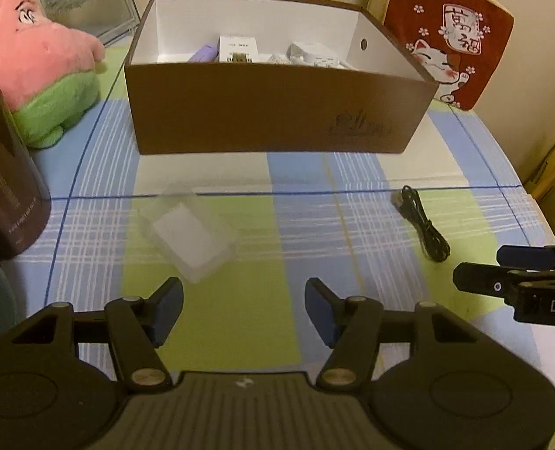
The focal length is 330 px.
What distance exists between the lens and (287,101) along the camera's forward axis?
30.9 centimetres

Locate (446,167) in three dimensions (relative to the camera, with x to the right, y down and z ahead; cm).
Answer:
(24.7, -8.0, 42.1)

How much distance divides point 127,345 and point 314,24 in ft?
1.771

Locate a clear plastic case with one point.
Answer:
(190,235)

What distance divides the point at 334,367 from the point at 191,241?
24.3 cm

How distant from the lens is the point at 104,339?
8.5 centimetres

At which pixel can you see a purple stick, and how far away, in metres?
(204,53), 0.426 metres

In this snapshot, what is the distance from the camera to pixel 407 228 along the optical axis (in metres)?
0.346

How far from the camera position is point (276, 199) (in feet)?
1.106

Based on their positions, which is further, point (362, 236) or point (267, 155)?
point (267, 155)

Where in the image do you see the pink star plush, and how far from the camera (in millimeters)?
(39, 54), 233 millimeters

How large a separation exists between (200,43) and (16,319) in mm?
466

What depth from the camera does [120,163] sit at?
32.5 cm

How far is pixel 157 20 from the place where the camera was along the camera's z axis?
1.319 ft

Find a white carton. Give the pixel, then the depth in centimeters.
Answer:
[238,49], 42.9 centimeters

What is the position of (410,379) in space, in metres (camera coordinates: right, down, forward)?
(0.029, 0.033, 0.060)

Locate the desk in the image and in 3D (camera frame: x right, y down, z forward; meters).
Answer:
[340, 207], at (0.068, -0.019, 0.346)

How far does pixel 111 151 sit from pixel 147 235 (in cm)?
12.6

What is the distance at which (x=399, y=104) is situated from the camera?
1.101ft

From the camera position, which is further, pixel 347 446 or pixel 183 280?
pixel 183 280

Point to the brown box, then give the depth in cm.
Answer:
(274,115), 32.3 cm

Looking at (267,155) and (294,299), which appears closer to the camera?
(294,299)

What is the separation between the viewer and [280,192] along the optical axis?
0.343 m
